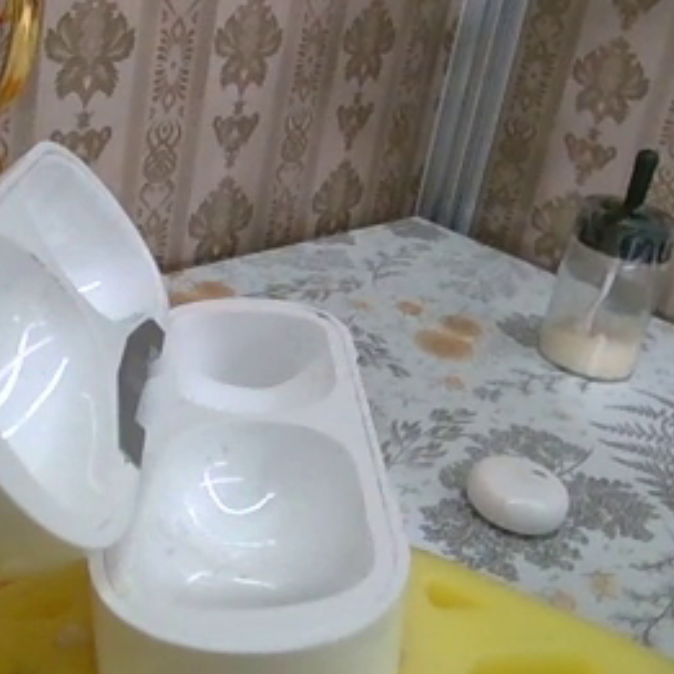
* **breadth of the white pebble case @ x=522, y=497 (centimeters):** 4.9
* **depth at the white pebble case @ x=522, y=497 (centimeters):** 48.3
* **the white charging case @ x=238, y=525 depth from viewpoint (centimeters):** 6.8
